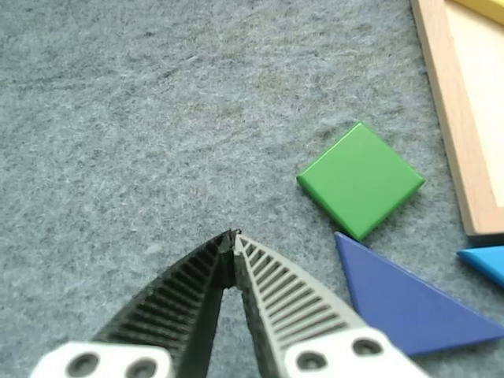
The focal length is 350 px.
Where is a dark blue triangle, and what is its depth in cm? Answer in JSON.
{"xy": [402, 304], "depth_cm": 12.4}
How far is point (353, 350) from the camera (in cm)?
7.3
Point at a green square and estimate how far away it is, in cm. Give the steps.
Position in the image: (361, 179)
Edge pixels: (326, 212), (391, 149)
Size in the image = √((391 - 326)² + (212 - 149)²) = 91 px
Physical size ≈ 3.5 cm
Distance = focal length · physical size / size in the image = 350 · 3.5 / 91 = 13.5 cm
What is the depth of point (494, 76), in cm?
14.5
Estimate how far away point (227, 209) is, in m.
0.154
